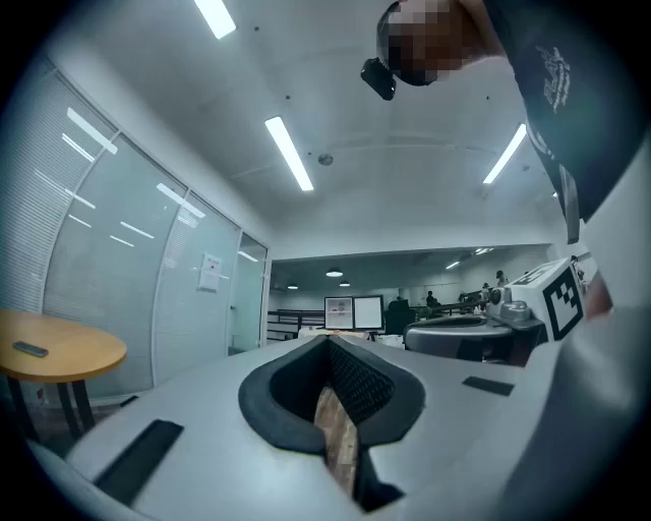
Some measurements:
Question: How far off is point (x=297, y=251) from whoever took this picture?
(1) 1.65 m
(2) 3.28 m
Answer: 2

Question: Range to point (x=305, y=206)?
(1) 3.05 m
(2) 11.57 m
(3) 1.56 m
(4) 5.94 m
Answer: 1

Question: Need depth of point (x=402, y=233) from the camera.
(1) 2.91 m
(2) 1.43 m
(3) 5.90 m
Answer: 1

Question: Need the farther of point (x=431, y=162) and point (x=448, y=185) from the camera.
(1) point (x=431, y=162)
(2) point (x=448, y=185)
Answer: 2

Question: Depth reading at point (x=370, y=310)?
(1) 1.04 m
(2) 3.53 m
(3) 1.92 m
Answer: 3

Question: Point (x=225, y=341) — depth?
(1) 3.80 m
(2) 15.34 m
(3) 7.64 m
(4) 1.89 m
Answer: 4

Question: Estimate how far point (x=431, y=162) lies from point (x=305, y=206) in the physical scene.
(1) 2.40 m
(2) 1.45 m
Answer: 1

